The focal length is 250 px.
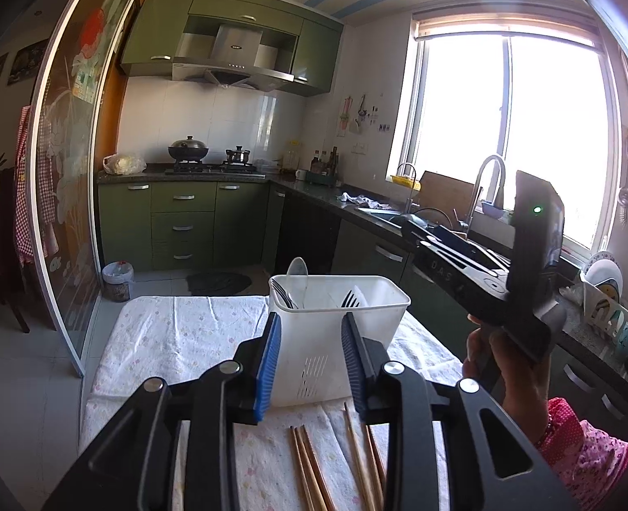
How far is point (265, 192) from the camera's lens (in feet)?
5.90

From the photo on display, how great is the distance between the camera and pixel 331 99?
188.1 cm

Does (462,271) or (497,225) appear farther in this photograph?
(497,225)

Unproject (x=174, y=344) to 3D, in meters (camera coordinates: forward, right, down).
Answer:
(0.318, -0.207, 0.132)

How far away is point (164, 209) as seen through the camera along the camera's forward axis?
4.798 ft

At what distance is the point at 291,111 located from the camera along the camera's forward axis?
84.41 inches

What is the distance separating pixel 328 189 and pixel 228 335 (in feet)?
4.89

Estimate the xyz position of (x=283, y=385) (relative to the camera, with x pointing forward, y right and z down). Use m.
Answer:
(0.248, -0.032, 0.141)

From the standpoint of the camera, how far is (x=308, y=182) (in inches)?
74.45

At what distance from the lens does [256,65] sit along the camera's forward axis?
175.9 cm

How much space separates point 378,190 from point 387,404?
1708mm

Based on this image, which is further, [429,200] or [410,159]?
[410,159]

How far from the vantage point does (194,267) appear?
1.76m

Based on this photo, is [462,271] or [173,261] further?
[173,261]

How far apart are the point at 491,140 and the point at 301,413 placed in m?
1.50

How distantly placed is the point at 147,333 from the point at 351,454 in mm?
337

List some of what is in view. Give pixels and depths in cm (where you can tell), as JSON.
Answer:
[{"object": "spoon", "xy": [298, 269]}, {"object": "white plastic utensil holder", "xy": [333, 335], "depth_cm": 23.0}, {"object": "floral cloth", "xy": [177, 338], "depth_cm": 33.1}, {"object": "bin", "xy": [117, 280], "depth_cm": 124.6}, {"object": "glass sliding door", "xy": [66, 195]}]

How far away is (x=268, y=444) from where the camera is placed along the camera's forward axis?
0.705 ft
